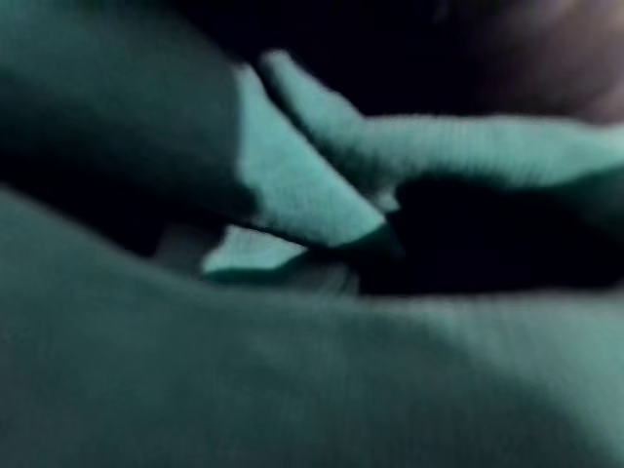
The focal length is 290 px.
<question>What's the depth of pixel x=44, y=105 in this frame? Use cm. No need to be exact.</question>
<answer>Approximately 7 centimetres</answer>
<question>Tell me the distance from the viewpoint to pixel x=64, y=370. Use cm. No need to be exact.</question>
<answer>Approximately 4 centimetres</answer>
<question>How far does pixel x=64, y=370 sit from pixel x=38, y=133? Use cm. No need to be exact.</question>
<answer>Approximately 7 centimetres</answer>
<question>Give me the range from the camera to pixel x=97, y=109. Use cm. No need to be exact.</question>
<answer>Approximately 7 centimetres</answer>
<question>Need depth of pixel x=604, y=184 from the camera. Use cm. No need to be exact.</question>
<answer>Approximately 7 centimetres</answer>
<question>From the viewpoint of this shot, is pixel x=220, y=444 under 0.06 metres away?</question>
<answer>Yep</answer>
